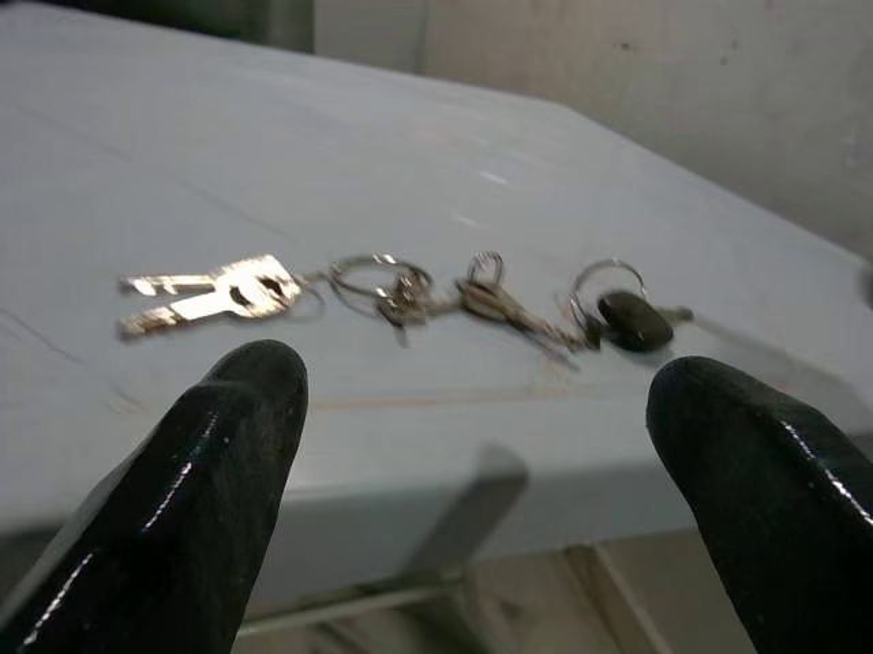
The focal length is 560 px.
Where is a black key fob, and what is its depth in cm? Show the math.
Pixel: (637, 327)
Endpoints: (602, 297), (658, 347)
Size in pixels = √((658 - 602)² + (347 - 297)²) = 75 px
Physical size ≈ 3.2 cm
Distance = focal length · physical size / size in pixels = 560 · 3.2 / 75 = 23.9 cm
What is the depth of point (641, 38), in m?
0.92
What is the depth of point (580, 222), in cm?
36.6
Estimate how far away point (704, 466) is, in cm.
8.6
